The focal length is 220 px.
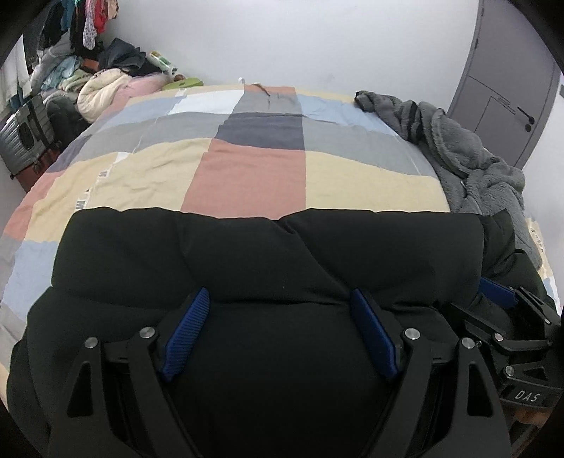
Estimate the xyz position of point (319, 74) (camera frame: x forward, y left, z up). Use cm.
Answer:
(122.5, -28.9, 112.5)

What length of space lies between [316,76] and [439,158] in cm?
127.1

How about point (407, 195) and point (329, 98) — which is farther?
point (329, 98)

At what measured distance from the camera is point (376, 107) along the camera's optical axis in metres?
0.52

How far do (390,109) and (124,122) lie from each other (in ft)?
2.54

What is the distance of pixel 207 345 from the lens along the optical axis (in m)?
0.09

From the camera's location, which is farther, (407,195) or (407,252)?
(407,195)

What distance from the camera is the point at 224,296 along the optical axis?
4.45 inches

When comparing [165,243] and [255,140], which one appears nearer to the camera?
[165,243]

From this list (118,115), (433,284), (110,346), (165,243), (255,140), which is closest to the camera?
(110,346)

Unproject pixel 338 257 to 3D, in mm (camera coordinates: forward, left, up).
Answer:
(114, -32, -14)

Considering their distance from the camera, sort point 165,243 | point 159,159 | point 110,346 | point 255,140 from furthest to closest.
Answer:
point 255,140 → point 159,159 → point 165,243 → point 110,346

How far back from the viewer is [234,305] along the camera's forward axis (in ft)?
0.37

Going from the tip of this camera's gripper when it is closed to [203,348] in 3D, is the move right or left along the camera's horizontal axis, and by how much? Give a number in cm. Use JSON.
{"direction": "left", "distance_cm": 3.4}

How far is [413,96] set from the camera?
122.9 centimetres

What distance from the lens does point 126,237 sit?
0.401 ft

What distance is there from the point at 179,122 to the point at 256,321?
0.50 metres

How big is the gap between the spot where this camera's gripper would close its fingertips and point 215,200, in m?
0.21

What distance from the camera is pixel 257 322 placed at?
0.330 feet

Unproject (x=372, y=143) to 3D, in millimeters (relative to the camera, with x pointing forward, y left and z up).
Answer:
(436, -214, 203)

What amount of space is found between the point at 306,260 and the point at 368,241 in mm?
37

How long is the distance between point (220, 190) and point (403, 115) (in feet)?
1.72

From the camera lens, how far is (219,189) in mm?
313

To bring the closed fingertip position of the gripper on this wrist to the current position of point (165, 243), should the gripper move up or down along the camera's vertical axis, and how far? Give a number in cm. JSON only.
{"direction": "up", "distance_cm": 2.8}

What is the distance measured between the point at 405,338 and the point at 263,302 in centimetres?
7.4

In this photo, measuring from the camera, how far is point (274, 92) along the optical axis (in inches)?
22.15

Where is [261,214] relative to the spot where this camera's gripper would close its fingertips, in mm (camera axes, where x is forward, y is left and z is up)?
(162, 24, 58)
